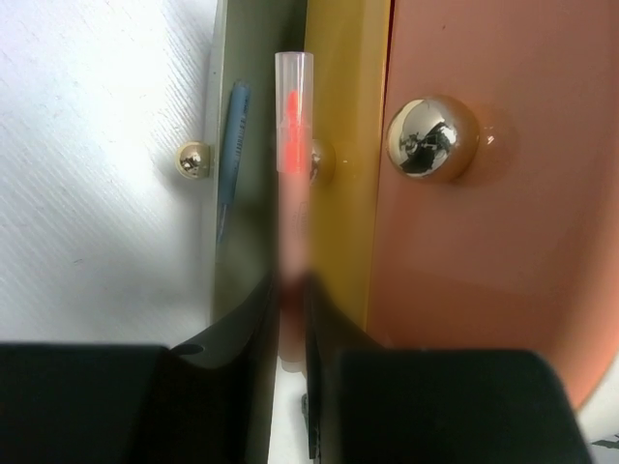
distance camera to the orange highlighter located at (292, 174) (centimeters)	14.0
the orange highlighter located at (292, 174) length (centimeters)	11.9
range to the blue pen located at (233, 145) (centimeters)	20.2
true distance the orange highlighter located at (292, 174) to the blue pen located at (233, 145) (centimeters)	7.6
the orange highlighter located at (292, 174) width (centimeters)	1.2
